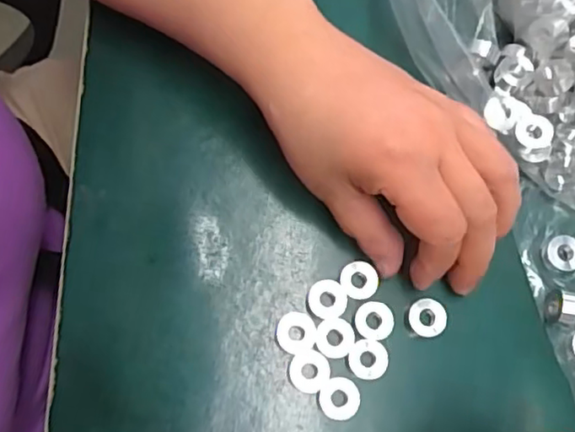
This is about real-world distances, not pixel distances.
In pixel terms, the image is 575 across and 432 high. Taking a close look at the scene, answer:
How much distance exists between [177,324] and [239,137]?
98mm

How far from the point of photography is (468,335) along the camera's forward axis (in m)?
0.29

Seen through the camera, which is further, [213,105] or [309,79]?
[213,105]

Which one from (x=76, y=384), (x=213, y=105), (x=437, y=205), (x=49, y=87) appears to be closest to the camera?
(x=437, y=205)

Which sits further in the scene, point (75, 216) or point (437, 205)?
point (75, 216)

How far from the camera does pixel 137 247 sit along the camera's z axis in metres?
0.29

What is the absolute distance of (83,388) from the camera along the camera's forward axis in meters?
0.27

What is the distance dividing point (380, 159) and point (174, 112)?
0.12 m

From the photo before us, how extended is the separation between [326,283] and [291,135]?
0.07 metres

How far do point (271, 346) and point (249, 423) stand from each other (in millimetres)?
36

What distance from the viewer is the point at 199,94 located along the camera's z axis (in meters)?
0.31

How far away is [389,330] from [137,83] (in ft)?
0.58

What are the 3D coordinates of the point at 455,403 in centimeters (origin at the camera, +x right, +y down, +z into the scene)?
(7.9, 8.8, 28.0)

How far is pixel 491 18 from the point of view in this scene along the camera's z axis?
0.32 meters

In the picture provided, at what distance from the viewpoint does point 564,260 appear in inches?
11.65

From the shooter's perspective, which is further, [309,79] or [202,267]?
[202,267]

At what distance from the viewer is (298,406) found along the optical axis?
27.5 centimetres

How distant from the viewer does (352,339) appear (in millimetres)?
277

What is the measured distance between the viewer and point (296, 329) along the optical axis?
276 millimetres

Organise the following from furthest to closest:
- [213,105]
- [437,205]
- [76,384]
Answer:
[213,105] → [76,384] → [437,205]

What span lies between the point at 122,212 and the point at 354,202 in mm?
112

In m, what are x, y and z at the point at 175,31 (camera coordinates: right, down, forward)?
(-0.054, -0.089, 0.289)

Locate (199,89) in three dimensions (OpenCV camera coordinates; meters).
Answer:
(-0.045, -0.065, 0.309)
